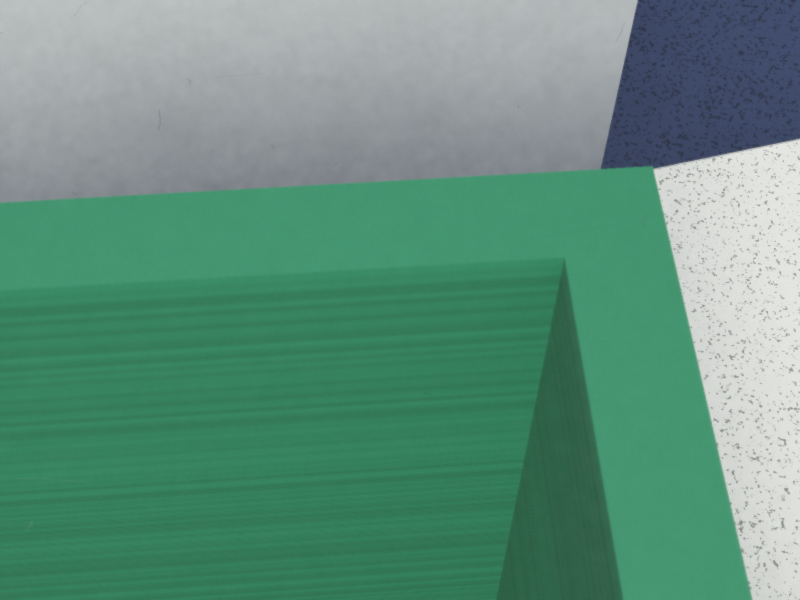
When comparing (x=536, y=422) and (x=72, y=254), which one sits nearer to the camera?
(x=72, y=254)

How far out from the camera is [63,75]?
2.359ft

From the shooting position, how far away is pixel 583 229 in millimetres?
150

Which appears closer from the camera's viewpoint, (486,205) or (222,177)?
(486,205)

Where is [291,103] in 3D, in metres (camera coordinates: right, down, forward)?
(-0.070, -0.127, 0.788)

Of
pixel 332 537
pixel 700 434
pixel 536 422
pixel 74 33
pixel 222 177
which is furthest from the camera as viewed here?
pixel 222 177

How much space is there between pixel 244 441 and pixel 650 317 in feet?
0.229

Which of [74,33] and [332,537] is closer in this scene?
[332,537]

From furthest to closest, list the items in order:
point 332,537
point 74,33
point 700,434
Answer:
point 74,33, point 332,537, point 700,434

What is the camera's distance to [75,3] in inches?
26.64

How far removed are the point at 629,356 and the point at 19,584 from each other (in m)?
0.140

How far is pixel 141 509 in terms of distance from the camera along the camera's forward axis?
20.3cm

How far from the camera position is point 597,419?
136mm

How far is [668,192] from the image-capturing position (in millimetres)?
368

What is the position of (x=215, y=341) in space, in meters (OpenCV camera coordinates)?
(-0.024, 0.005, 0.159)

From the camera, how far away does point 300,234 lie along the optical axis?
0.492 ft

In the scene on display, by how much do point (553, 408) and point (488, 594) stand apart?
100 millimetres

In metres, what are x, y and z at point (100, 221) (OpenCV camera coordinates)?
(-0.037, -0.010, 0.151)

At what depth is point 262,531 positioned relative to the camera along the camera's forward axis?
0.705ft

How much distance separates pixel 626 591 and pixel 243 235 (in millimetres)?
62

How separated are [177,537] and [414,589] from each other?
5.5cm

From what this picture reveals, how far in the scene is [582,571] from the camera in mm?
149
